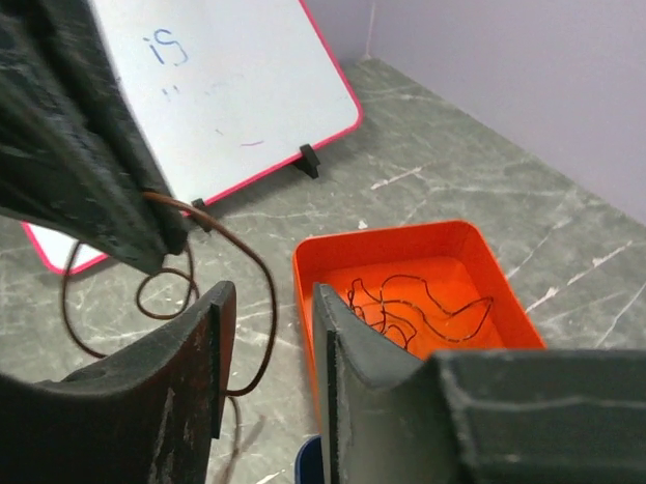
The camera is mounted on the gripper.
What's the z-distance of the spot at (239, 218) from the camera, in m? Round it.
0.53 m
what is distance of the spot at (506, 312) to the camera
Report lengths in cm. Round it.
41 cm
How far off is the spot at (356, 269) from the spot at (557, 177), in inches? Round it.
12 in
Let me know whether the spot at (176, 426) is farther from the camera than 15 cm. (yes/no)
No
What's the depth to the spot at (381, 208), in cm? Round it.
55 cm
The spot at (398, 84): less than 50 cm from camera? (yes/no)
No
